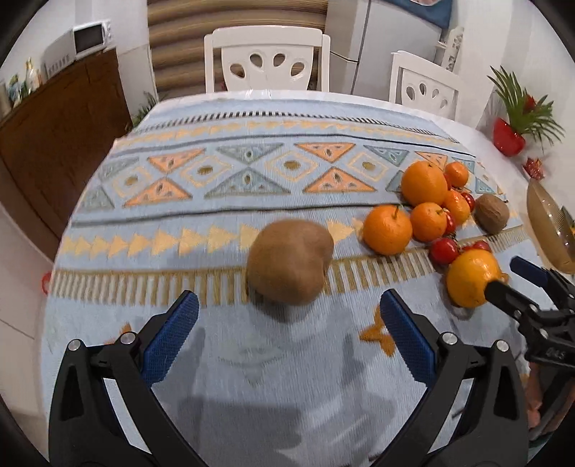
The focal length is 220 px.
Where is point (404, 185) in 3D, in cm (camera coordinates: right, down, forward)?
(13.4, -5.2, 22.7)

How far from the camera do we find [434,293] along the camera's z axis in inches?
6.65

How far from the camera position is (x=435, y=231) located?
18.3 centimetres

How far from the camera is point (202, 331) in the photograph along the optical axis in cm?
13.9

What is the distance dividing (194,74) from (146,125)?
147.3 centimetres

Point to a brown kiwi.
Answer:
(290, 262)

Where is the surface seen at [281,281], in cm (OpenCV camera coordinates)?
(-0.3, 3.0, 12.9)

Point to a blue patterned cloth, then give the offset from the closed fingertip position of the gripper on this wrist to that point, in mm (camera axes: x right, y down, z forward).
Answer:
(251,172), offset (-40, -99, 110)

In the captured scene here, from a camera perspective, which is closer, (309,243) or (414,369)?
(414,369)

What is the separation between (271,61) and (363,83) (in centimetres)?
69.6

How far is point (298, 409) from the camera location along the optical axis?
0.368 feet

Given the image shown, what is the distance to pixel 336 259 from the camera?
0.185m

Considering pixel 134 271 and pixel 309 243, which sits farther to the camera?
pixel 134 271

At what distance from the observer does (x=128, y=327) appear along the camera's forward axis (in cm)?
13.0

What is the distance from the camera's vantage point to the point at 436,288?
0.564 feet

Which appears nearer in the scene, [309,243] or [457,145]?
[309,243]

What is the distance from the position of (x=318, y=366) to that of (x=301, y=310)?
0.044m

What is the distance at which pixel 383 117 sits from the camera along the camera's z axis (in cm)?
40.1

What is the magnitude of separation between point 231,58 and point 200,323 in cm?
66.2
